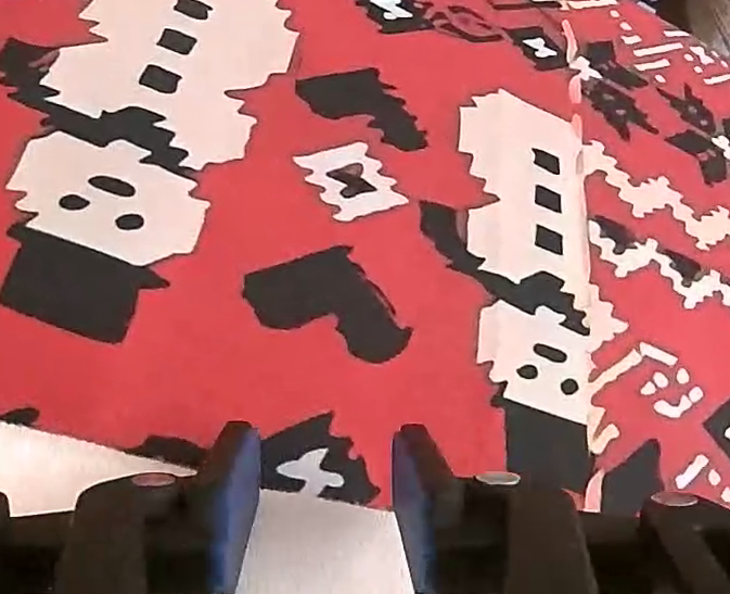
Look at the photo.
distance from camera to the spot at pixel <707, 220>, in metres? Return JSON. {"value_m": 0.303}
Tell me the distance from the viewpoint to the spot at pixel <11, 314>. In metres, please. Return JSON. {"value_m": 0.169}
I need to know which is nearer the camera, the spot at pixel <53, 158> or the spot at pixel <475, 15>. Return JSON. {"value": "spot at pixel <53, 158>"}
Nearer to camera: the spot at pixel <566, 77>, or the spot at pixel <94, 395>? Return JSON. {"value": "spot at pixel <94, 395>"}
